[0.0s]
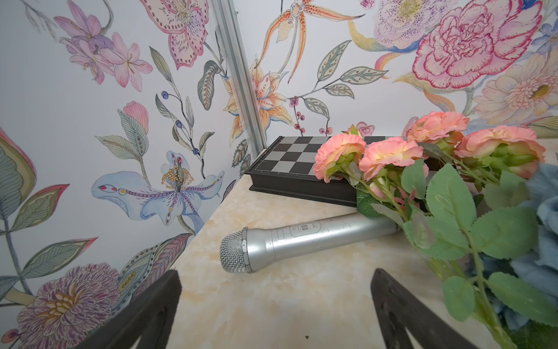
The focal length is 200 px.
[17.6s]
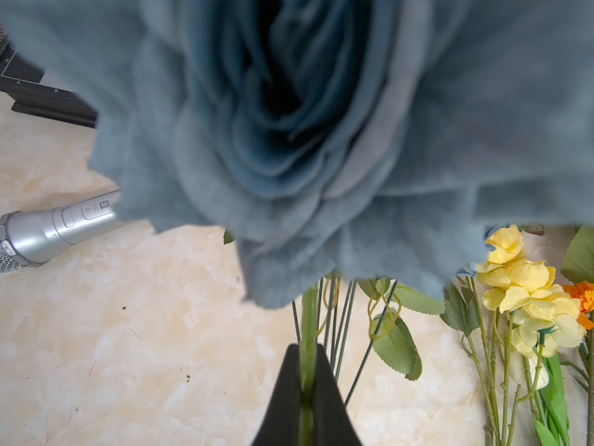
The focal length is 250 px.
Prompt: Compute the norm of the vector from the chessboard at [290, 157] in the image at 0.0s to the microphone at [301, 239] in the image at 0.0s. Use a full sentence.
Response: The actual distance between the chessboard at [290, 157] in the image at 0.0s and the microphone at [301, 239] in the image at 0.0s is close to 7.3 in.

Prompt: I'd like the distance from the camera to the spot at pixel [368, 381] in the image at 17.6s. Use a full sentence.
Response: From the lens, the spot at pixel [368, 381] in the image at 17.6s is about 9.9 in away.

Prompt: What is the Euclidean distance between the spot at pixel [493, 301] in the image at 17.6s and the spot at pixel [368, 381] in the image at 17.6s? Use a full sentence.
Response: The spot at pixel [493, 301] in the image at 17.6s and the spot at pixel [368, 381] in the image at 17.6s are 5.6 in apart.

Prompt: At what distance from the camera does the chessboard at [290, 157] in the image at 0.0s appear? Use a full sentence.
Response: The camera is separated from the chessboard at [290, 157] in the image at 0.0s by 15.1 in.

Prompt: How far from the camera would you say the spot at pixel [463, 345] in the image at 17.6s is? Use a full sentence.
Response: The spot at pixel [463, 345] in the image at 17.6s has a depth from the camera of 10.0 in.

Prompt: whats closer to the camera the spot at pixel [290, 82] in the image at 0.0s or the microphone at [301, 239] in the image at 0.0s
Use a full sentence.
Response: Of the spot at pixel [290, 82] in the image at 0.0s and the microphone at [301, 239] in the image at 0.0s, the lower depth value goes to the microphone at [301, 239] in the image at 0.0s.

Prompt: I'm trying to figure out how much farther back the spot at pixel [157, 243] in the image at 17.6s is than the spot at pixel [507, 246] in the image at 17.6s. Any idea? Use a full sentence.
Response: How much farther the spot at pixel [157, 243] in the image at 17.6s is than the spot at pixel [507, 246] in the image at 17.6s from the camera: 2.0 in.

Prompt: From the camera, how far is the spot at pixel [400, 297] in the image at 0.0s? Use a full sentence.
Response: Along the camera's viewing axis, the spot at pixel [400, 297] in the image at 0.0s is 3.0 in out.

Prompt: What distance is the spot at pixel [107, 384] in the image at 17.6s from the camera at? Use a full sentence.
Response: As far as I can tell, the spot at pixel [107, 384] in the image at 17.6s is 9.3 in from the camera.

